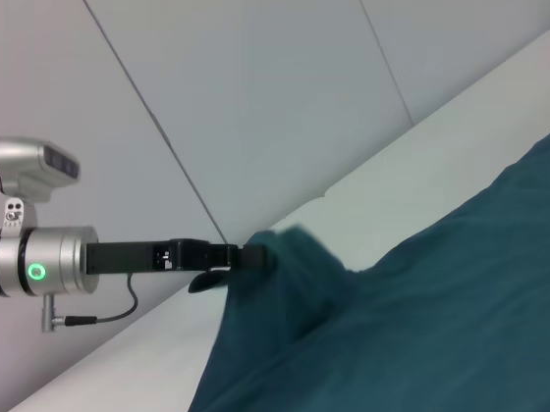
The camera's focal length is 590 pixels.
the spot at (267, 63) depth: 87.9 centimetres
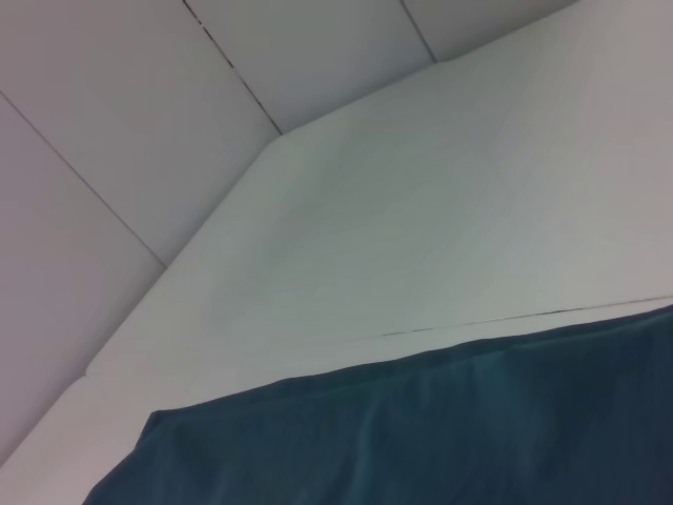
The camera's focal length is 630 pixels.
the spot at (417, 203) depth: 68.1 centimetres
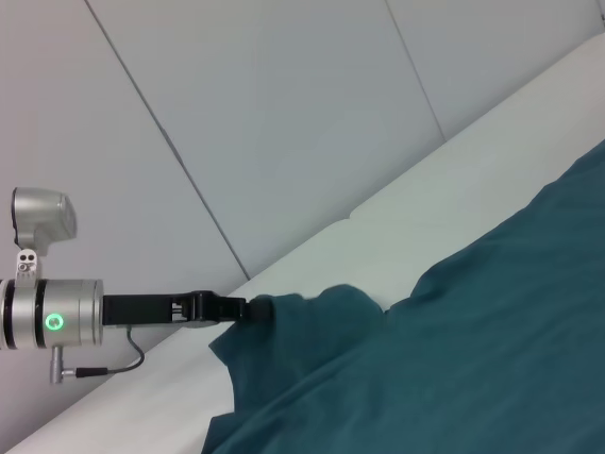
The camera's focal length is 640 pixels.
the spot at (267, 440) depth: 48.4 centimetres
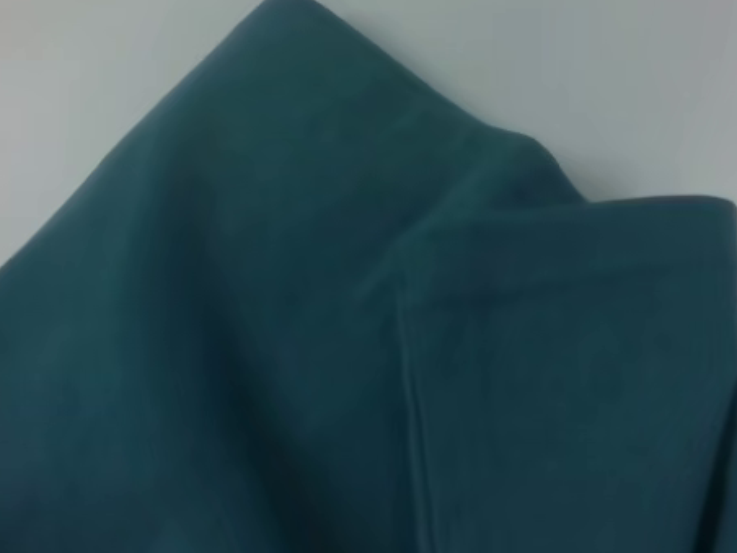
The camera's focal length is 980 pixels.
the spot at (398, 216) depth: 29.5 centimetres
